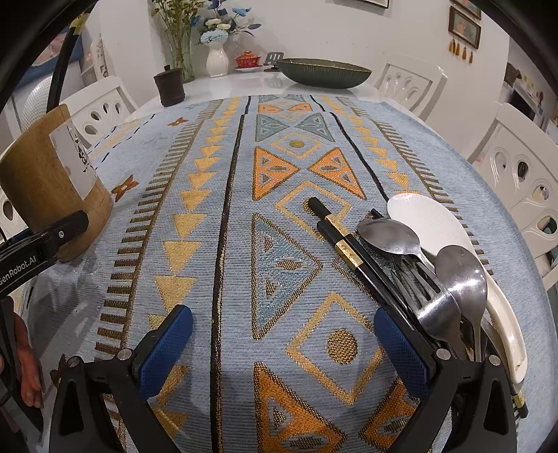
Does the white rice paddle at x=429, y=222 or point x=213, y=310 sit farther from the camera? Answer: The white rice paddle at x=429, y=222.
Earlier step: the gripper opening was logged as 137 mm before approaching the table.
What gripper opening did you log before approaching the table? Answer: 137 mm
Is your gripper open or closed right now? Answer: My gripper is open.
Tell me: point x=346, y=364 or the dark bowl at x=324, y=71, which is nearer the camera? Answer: Point x=346, y=364.
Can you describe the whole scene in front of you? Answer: I'm looking along a table with a blue-grey cloth decorated with orange and gold triangles and diamonds. Spoons, a fork, black chopsticks and a white paddle are gathered on the right, and a brown container lies tilted on the left. White chairs stand around the table, and flowers, a dark cup and a dark green bowl are towards the back.
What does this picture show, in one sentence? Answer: It shows a dining table covered with a patterned blue-grey cloth, with utensils on the right, a brown cylindrical container on the left, and a bowl and vases of flowers at the far end.
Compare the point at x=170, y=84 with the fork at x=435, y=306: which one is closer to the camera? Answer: The fork.
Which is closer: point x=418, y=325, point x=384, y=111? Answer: Point x=418, y=325.
